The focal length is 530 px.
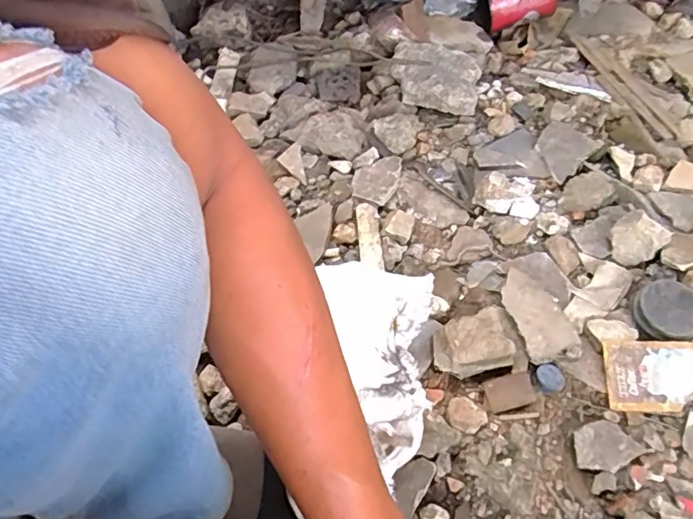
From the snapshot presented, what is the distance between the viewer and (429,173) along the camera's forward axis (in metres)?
0.731

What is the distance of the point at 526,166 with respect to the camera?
723 millimetres

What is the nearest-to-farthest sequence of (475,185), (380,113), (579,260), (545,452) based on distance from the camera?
(545,452) → (579,260) → (475,185) → (380,113)

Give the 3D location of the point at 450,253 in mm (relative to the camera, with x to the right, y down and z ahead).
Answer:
(133, -8, 658)

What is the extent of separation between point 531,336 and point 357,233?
248 millimetres

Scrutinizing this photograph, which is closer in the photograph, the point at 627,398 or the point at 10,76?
the point at 10,76

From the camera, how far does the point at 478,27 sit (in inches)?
35.97

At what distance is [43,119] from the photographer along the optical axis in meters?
0.151

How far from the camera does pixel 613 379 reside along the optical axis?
0.540 m

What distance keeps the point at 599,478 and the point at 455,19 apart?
0.777 meters

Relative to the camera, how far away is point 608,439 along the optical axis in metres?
0.515

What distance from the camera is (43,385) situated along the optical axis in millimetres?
178

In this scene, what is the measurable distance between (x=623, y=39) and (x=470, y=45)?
0.262 metres

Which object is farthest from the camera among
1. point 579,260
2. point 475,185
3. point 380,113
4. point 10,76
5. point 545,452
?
point 380,113

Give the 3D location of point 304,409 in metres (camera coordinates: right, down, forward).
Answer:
(-0.021, 0.080, 0.296)

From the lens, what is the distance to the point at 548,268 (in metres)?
0.634

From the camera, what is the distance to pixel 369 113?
0.830m

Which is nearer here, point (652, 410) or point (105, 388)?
point (105, 388)

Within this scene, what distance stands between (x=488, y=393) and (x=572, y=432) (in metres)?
0.090

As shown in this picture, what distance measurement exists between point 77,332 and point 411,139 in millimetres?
664

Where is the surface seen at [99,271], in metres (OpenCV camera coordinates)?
(-0.070, 0.003, 0.162)

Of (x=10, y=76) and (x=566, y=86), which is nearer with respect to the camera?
(x=10, y=76)

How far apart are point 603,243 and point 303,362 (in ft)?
1.599
